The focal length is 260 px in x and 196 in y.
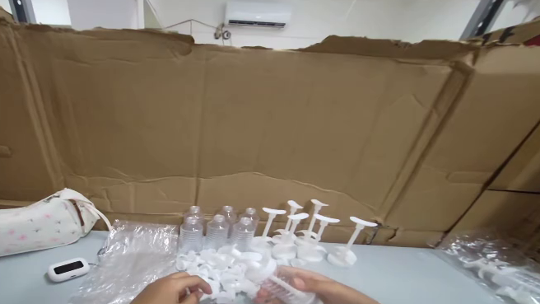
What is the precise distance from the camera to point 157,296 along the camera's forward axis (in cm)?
23.8

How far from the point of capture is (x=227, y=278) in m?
0.369

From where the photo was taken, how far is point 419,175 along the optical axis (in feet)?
2.014

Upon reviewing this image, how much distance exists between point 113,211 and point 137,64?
36.8 centimetres

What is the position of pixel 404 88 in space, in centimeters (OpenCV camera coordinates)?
(20.7, -12.4, 56.2)

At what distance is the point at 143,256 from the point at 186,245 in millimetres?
86

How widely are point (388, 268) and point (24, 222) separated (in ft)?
2.465

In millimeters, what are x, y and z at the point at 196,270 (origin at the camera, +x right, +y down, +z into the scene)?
(-117, 260, 377)

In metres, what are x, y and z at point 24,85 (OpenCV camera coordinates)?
(-0.408, -0.155, 0.399)

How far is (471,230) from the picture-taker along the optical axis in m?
0.668

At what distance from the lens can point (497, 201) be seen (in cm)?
65.5

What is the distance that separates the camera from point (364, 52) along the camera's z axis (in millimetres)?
522

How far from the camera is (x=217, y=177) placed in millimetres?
538

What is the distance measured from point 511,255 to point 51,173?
978mm

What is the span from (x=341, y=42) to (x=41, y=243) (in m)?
0.668

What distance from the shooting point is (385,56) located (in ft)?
1.755

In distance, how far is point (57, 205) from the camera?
36.8 cm

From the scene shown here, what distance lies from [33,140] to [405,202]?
0.766 metres
